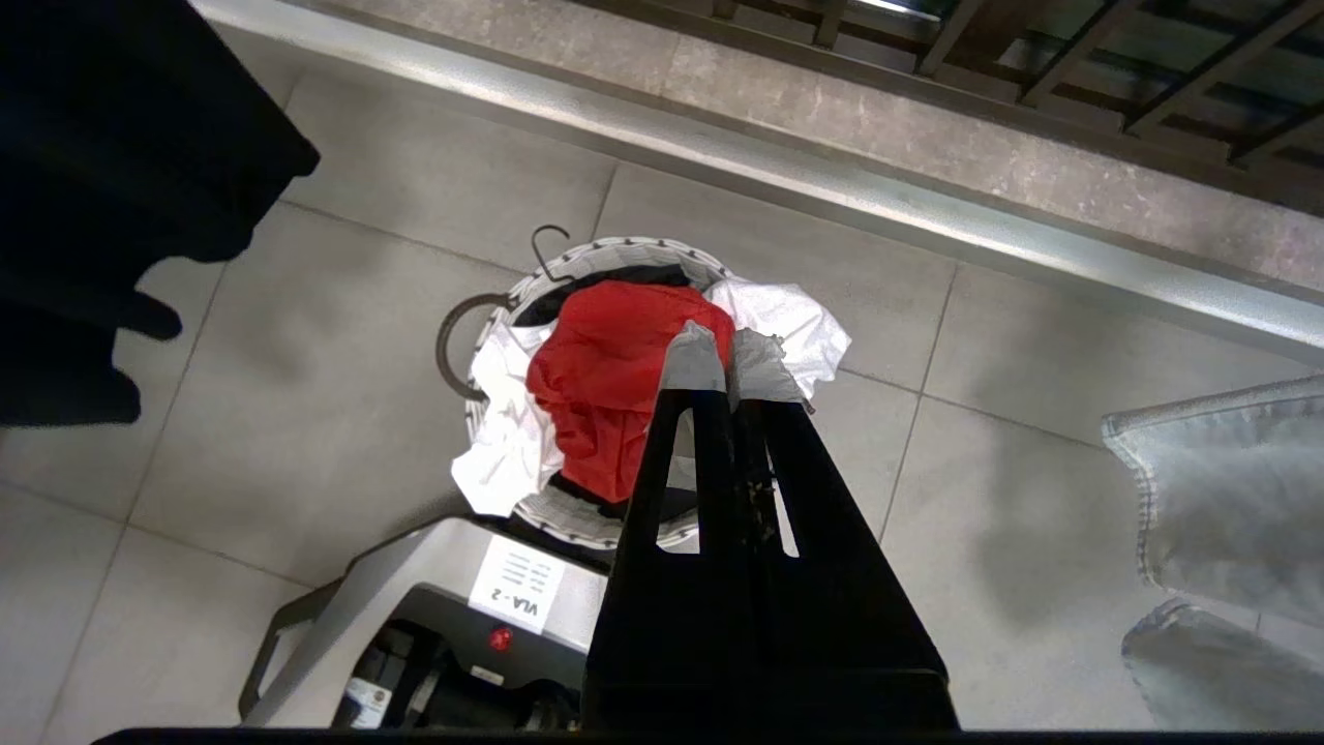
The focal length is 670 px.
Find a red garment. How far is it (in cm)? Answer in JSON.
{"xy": [595, 368], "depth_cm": 68.6}
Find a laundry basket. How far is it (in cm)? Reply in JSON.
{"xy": [563, 515], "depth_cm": 79.5}
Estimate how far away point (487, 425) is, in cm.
75.2
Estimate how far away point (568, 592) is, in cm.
82.8
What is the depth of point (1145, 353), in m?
1.09
